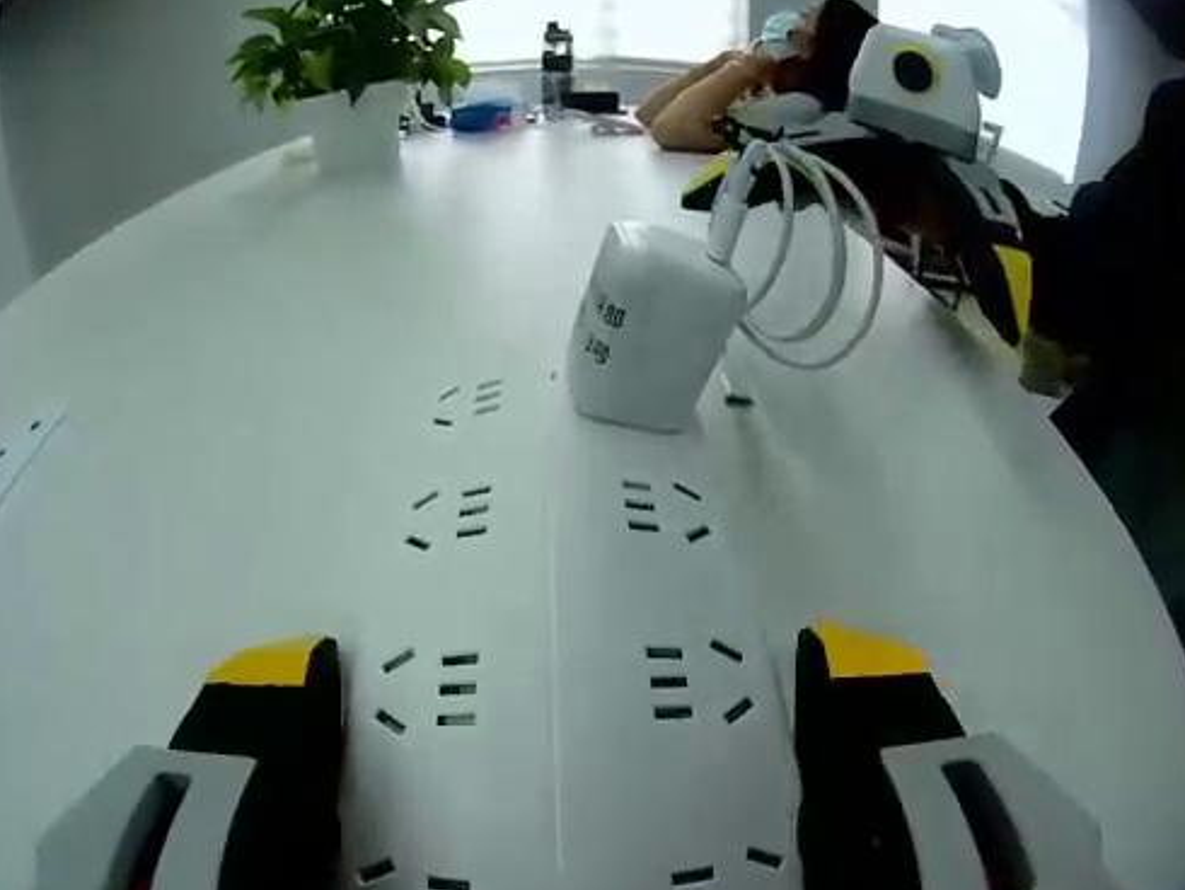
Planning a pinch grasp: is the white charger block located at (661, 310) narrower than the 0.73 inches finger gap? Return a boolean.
false

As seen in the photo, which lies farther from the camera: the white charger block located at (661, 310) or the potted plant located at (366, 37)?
potted plant

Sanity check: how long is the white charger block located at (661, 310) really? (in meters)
0.055

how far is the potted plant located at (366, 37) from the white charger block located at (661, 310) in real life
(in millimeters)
674

